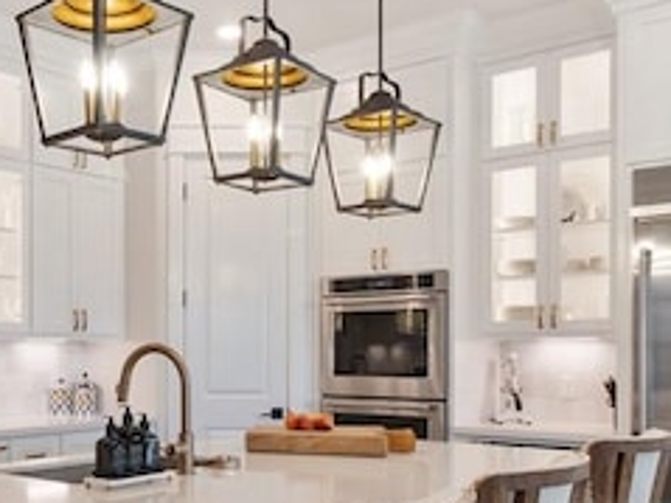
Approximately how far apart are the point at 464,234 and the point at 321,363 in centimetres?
105

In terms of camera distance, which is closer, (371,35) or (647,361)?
(647,361)

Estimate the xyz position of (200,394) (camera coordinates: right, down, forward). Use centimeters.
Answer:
(-77, 82, 510)

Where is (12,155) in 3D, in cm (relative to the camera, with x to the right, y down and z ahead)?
(-171, -52, 466)

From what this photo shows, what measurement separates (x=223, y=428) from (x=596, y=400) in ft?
6.44

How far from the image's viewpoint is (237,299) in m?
5.22

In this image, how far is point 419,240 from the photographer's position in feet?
16.7

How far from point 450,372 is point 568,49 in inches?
68.0

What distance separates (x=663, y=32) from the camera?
15.1ft

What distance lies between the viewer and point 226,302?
520 cm

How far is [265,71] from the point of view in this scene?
103 inches

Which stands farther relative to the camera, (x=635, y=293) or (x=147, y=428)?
(x=635, y=293)

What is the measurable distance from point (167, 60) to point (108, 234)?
102 cm

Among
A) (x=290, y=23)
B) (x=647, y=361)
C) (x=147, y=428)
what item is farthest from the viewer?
(x=290, y=23)

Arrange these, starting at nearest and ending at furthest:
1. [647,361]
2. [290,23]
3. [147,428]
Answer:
[147,428] → [647,361] → [290,23]

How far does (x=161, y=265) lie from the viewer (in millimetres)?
5101

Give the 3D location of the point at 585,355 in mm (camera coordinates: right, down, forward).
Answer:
(1254, 565, 5048)

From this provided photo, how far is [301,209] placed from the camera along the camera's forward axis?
540 centimetres

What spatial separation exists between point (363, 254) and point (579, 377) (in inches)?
51.1

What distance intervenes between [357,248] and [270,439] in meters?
2.32

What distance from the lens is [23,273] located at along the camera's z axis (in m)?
4.65

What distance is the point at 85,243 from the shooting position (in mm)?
5014
